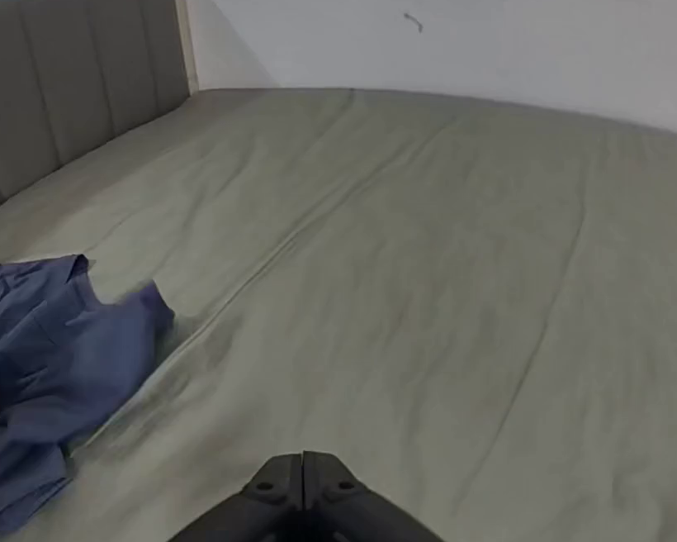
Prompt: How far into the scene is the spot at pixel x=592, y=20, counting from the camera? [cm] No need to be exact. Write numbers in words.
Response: Eighty-one centimetres.

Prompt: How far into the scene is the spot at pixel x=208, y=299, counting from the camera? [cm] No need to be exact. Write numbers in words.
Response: Forty-three centimetres.

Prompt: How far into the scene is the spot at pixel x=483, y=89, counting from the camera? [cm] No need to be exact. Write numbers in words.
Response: Ninety-eight centimetres.

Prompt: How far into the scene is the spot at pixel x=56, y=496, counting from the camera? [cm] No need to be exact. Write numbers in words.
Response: Twenty-six centimetres.

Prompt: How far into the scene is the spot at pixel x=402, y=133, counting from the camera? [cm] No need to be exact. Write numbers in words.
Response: Seventy-eight centimetres.

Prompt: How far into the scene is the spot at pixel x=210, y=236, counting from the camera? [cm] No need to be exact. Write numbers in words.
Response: Fifty-three centimetres.

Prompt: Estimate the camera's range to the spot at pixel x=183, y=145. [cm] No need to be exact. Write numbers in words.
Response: Seventy-nine centimetres.

